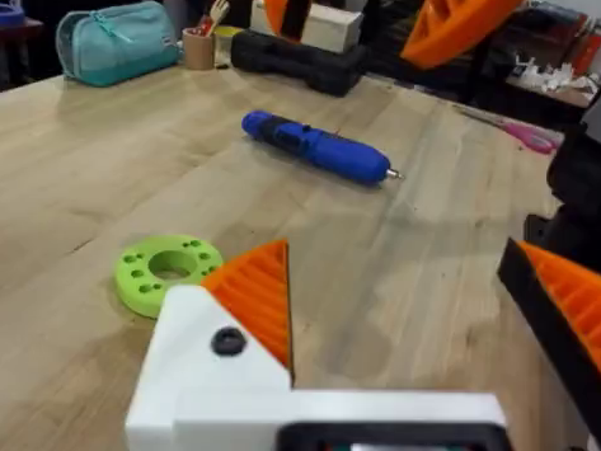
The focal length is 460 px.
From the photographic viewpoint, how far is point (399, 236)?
510mm

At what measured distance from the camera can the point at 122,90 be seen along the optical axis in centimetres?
70.6

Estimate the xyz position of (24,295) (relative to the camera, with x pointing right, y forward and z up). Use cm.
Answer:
(-21.4, 35.3, -5.4)

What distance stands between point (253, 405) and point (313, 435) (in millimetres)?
14

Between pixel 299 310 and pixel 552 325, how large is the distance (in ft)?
0.879

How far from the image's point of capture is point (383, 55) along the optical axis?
1.817 m

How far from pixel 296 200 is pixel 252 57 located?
1.433 ft

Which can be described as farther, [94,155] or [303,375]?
[94,155]

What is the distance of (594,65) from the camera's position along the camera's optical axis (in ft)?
6.694

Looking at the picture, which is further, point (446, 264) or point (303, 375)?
point (446, 264)

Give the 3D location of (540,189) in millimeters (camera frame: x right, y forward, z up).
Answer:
(346, 677, 51)

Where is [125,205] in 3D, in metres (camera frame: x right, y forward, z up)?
(-0.180, 0.471, 0.021)

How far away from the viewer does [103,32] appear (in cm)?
68.8

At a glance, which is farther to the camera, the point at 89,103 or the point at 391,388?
the point at 89,103

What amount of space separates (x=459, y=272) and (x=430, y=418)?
412 millimetres

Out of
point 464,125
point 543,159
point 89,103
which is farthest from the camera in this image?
point 464,125

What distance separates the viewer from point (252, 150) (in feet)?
2.032

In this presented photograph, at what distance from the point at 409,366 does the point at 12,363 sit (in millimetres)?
286

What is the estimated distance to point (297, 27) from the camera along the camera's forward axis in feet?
0.880

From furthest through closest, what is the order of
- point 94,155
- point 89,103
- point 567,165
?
point 89,103
point 94,155
point 567,165

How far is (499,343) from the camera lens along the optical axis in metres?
0.404

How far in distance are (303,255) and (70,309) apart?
0.687 ft

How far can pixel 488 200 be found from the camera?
0.622 m
